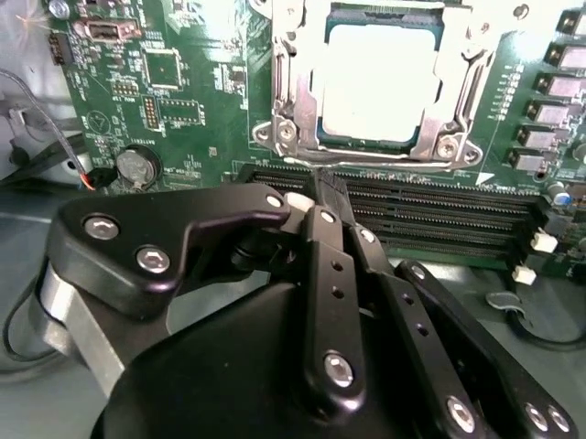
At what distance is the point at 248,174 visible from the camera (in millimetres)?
174

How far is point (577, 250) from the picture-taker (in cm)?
17.7

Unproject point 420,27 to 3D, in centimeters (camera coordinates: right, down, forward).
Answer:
(4.6, -6.8, 12.9)

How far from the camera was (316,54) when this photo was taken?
0.140 meters

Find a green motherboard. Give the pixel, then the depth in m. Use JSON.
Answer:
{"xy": [192, 137], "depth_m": 0.177}

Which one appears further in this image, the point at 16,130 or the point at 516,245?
the point at 16,130

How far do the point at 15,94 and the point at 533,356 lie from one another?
290mm

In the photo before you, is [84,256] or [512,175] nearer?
[84,256]

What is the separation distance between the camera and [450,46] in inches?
5.16

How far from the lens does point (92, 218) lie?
0.075 metres

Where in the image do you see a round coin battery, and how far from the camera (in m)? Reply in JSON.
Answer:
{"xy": [136, 167], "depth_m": 0.185}

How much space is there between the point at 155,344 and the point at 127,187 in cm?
15.9

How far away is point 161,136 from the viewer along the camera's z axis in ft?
0.590

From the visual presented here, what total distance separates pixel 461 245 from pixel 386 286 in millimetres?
104

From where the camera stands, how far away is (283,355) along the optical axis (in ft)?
0.229

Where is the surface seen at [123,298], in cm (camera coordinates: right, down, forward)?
(-3.2, 1.5, 6.7)

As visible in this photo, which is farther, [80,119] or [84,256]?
[80,119]

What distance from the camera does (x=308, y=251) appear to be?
0.320 ft

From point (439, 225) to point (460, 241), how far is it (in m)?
0.015
